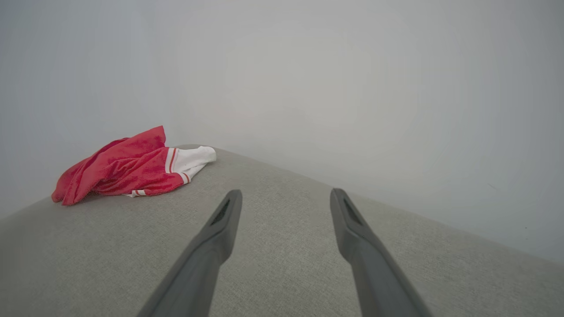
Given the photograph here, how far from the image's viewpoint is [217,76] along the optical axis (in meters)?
0.65

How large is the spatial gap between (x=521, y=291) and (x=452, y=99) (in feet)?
0.96

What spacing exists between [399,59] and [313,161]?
0.29 m

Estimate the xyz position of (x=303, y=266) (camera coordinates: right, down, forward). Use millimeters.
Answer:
(27, 130, 260)

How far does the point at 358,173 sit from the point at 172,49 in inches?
27.82

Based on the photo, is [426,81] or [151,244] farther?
[426,81]

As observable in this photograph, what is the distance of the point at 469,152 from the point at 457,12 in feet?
0.78

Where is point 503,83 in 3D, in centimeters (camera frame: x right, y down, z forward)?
(35.2, -11.9, 33.1)

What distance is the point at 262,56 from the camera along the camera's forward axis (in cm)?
54.7

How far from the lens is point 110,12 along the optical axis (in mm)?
715

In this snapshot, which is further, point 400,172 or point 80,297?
point 400,172

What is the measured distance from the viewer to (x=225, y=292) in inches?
9.16

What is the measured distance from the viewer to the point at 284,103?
0.56 metres

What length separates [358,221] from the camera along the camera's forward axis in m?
0.09

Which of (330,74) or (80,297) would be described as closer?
(80,297)

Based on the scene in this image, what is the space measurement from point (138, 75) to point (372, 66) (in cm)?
85.5

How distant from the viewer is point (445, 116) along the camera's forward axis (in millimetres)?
391

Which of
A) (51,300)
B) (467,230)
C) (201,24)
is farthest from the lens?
(201,24)

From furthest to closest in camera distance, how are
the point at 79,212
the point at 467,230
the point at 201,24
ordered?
1. the point at 201,24
2. the point at 467,230
3. the point at 79,212

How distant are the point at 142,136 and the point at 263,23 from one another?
373mm

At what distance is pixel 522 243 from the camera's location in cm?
39.3

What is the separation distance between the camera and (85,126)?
76.3 cm

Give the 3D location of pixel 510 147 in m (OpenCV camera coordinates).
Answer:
(0.389, -0.018, 0.355)
